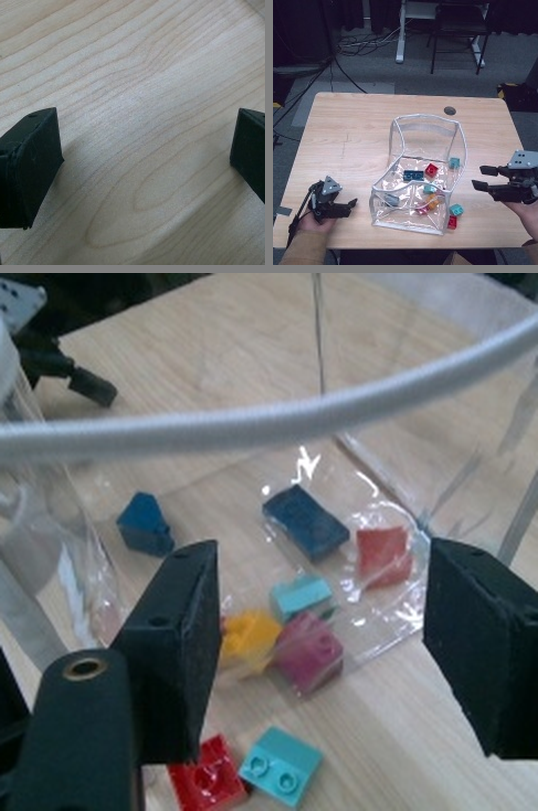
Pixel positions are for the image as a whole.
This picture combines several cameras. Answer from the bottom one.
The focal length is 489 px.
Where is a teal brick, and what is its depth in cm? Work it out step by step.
Location: (278, 765)
Edges: (250, 751), (310, 780)
Size in pixels = sqrt((310 - 250)**2 + (780 - 751)**2) = 67 px
Actual size ~ 3.2 cm
Depth = focal length * actual size / size in pixels = 489 * 3.2 / 67 = 23.4 cm
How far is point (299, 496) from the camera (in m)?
0.36
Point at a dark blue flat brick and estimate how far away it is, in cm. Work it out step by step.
Location: (308, 523)
Edges: (290, 537), (320, 507)
Size in pixels = sqrt((320 - 290)**2 + (537 - 507)**2) = 42 px
Actual size ~ 3.1 cm
Depth = focal length * actual size / size in pixels = 489 * 3.1 / 42 = 36.1 cm
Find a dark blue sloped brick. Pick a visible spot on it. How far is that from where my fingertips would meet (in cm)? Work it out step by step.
Where the fingertips would meet: pixel (319, 571), depth ~ 11.2 cm
Dark blue sloped brick: pixel (146, 525), depth ~ 33.2 cm
Forward = object depth - fingertip depth = 33.2 - 11.2 = 22.0 cm
Right of the fingertips ~ -10.0 cm
Down from the fingertips ~ -1.8 cm
Straight-line distance = sqrt(forward**2 + right**2 + down**2) = sqrt(22.0**2 + (-10.0)**2 + (-1.8)**2) = 24.2 cm
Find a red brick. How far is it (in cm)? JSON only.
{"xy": [207, 780], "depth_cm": 24.9}
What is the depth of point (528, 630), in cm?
7.1
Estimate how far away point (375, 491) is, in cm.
37.4
